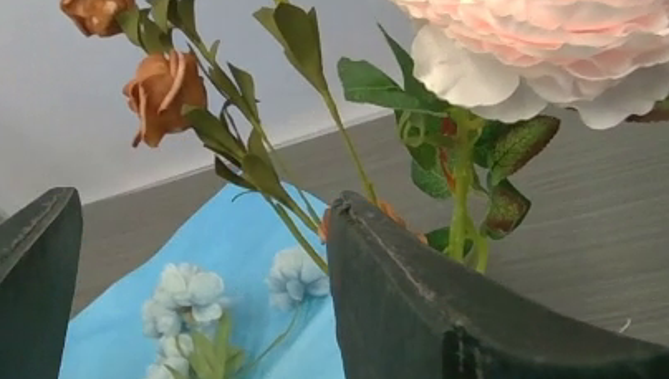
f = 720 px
The estimated depth of the spot at pixel (310, 373) from the camera is 64.0 cm.
In camera coordinates, the spot at pixel (15, 167) has a depth of 100.1 cm.
In the comparison between the spot at pixel (459, 307) and the spot at pixel (368, 308), the closer to the camera is the spot at pixel (459, 307).
The distance from the camera to the spot at pixel (37, 313) is 11.1 cm.
Taking depth into account, the spot at pixel (67, 22) and the spot at pixel (37, 313) are 77.4 cm apart.
The depth at the spot at pixel (67, 22) is 80.3 cm.
